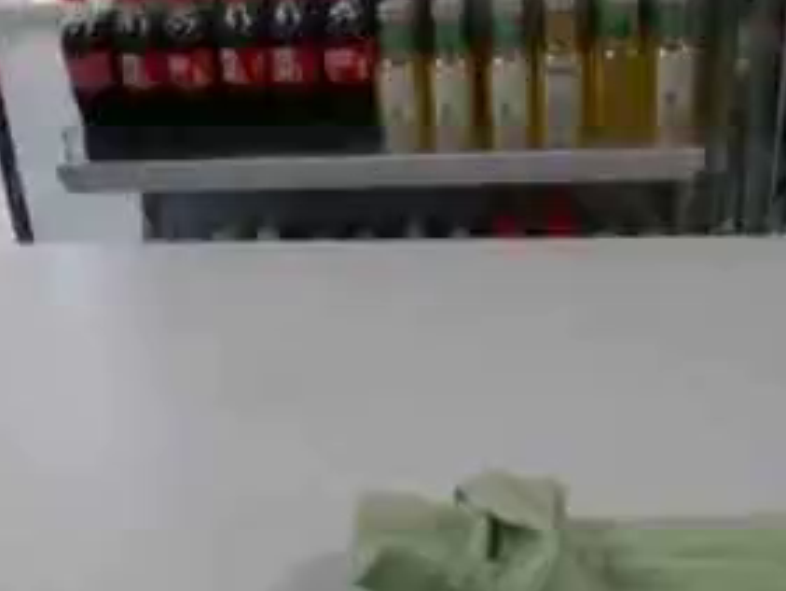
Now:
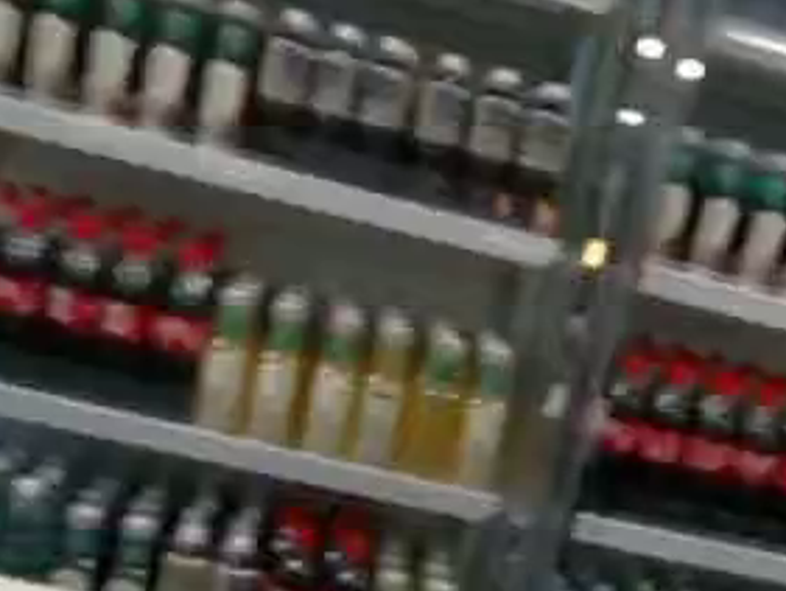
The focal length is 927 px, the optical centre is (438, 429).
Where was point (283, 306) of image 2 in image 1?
[441, 4]
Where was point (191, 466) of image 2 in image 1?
[397, 196]
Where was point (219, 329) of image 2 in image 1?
[384, 47]
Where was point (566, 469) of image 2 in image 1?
[775, 105]
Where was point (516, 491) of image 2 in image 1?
[723, 138]
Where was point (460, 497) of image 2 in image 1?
[664, 159]
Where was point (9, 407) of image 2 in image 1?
[218, 181]
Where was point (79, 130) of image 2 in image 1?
out of view
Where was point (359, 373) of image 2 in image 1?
[533, 54]
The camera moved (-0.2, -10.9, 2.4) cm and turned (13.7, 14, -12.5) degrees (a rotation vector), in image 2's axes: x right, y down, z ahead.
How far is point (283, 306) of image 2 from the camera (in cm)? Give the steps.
In image 1: (441, 4)
Lens distortion: small
Corrected for the turn = (441, 4) rotated by (-13.7, -14, 12.5) degrees = (284, 230)
Shift in y = 230 − 306 = -76 px
Pixels from centre = 230 − 429 = -199 px
Depth = (focal length × move down − pixels from centre × move ahead) ÷ shift = (927 × (-10.9) − (-199) × 2.4) ÷ (-76) = (-10104.3 − (-477.6)) ÷ (-76) = -9626.7 ÷ (-76) = 126.7 cm
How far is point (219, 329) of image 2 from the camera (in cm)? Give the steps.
In image 1: (384, 47)
Lens distortion: small
Corrected for the turn = (384, 47) rotated by (-13.7, -14, 12.5) degrees = (221, 251)
Shift in y = 251 − 329 = -78 px
Pixels from centre = 251 − 429 = -178 px
Depth = (focal length × move down − pixels from centre × move ahead) ÷ shift = (927 × (-10.9) − (-178) × 2.4) ÷ (-78) = (-10104.3 − (-427.2)) ÷ (-78) = -9677.1 ÷ (-78) = 124.1 cm
